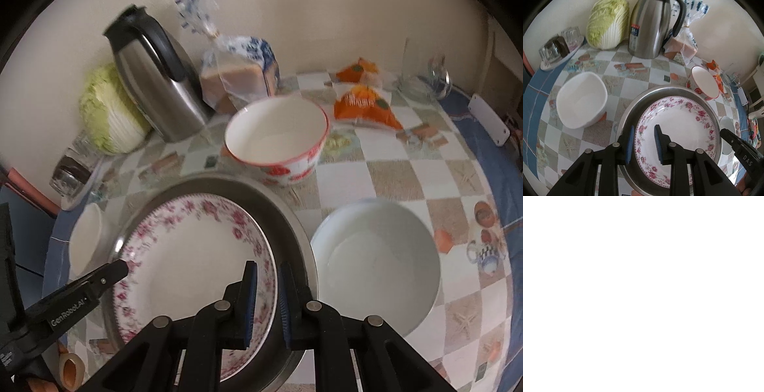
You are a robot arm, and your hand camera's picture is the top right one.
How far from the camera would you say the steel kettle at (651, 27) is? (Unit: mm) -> Approximately 199 mm.
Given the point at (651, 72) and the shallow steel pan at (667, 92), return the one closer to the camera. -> Should be the shallow steel pan at (667, 92).
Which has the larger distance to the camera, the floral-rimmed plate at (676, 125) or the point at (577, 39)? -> I'd go with the point at (577, 39).
